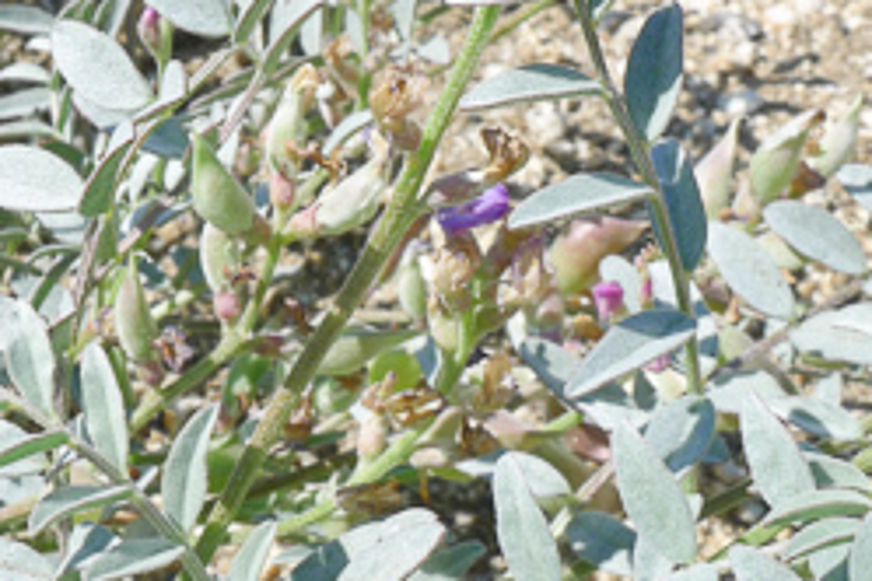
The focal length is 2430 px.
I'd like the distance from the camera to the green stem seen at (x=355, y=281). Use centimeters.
27.3 centimeters.

